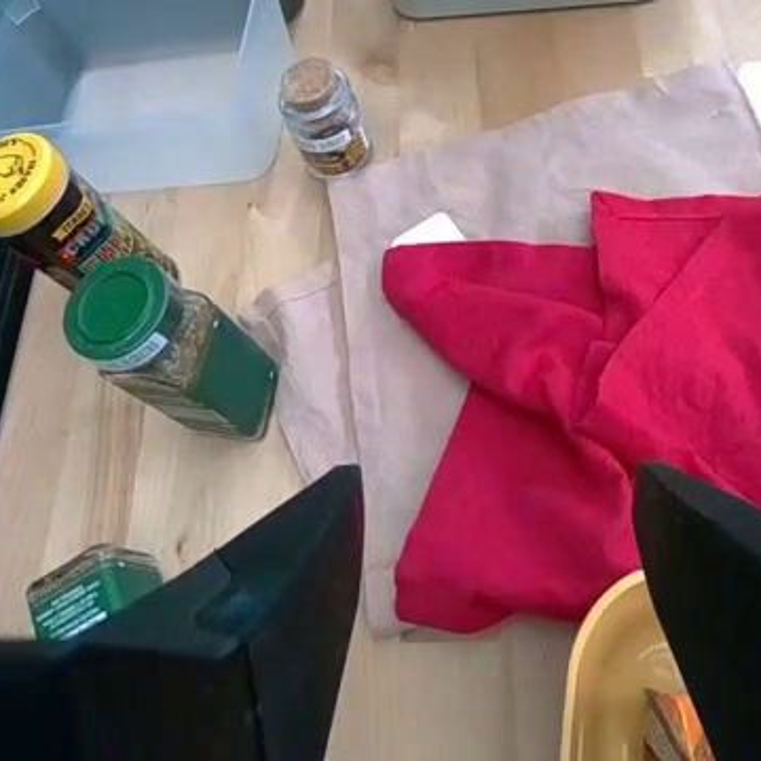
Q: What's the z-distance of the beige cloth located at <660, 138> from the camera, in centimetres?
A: About 36.4 cm
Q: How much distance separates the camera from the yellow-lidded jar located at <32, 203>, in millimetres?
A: About 298 mm
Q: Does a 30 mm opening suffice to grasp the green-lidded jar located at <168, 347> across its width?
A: No
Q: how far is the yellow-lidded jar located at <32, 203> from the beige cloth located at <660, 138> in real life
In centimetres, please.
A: About 30.7 cm
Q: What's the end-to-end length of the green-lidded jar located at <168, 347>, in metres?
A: About 0.107 m
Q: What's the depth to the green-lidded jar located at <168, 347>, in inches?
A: About 10.5 in
